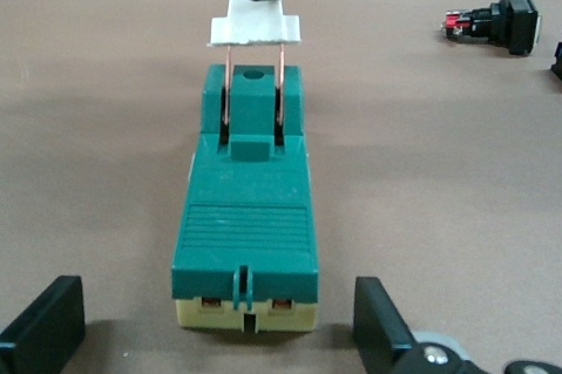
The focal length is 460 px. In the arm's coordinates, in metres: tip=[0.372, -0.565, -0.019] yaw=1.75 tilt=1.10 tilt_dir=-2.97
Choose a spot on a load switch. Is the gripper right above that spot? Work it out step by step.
Load switch: pixel (244, 209)
Spot straight below the gripper: (219, 303)
Error right in the image ≈ 0.009 m
Error up in the image ≈ 0.006 m
Image right, in the arm's axes = (cos(yaw), sin(yaw)) = (cos(1.75), sin(1.75)) = (-0.178, 0.984)
Image up, in the arm's axes = (-sin(yaw), cos(yaw)) = (-0.984, -0.178)
Move = error right × image right + error up × image up = 0.009 × (-0.178, 0.984) + 0.006 × (-0.984, -0.178) = (-0.008, 0.008) m
New position = tip + move = (0.372, -0.565) + (-0.008, 0.008) = (0.364, -0.557) m
Length of the move = √((-0.008)² + 0.008²) = 0.011 m
Lined up (within 0.02 m)? 0.011 < 0.02, so yes
